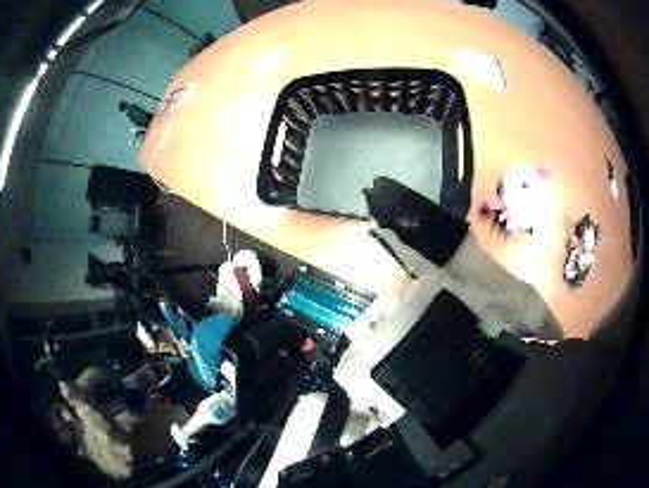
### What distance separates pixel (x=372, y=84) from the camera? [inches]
Pixel (x=372, y=84) sits about 10.9 in away.

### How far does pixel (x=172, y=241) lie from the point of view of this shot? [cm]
About 218.3 cm from the camera.

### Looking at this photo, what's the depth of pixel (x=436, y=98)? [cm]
25.8 cm, roughly.

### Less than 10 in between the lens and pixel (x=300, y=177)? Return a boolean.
false

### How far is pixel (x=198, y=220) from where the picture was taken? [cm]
It's about 188.8 cm away.

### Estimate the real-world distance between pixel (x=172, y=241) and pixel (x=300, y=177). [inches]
Roughly 112.7 in.

